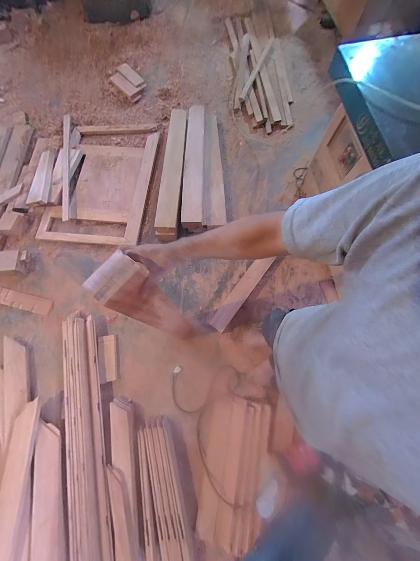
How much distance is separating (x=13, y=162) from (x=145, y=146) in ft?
3.25

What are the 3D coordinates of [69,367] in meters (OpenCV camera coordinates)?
(-0.820, 0.509, 1.262)

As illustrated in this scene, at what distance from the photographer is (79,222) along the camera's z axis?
5.129ft

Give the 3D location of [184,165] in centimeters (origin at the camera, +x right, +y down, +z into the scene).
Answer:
(-17.4, -76.7, 144.7)

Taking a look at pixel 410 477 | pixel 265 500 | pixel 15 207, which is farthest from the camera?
pixel 15 207

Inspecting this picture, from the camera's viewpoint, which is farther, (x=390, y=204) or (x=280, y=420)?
(x=280, y=420)

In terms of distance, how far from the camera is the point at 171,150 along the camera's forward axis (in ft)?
5.20

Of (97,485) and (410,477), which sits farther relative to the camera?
(97,485)

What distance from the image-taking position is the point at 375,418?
0.26 m

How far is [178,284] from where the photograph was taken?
145.7 centimetres

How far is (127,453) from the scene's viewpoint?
1.16 m

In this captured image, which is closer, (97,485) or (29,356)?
(97,485)

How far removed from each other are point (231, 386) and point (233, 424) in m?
0.21

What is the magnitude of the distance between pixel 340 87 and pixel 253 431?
1686mm

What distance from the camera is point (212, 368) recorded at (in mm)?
1330

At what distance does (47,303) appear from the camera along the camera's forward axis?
1.43m

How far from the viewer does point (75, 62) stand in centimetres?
183.5

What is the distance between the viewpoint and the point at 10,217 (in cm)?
152.8

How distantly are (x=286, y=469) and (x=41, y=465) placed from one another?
1.27 meters

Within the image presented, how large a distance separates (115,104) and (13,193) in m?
1.05

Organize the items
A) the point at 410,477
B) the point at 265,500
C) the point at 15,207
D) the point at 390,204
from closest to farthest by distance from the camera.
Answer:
the point at 390,204, the point at 410,477, the point at 265,500, the point at 15,207

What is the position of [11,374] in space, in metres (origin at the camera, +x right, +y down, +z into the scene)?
(-1.166, 0.550, 1.267)

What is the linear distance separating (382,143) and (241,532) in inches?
72.98
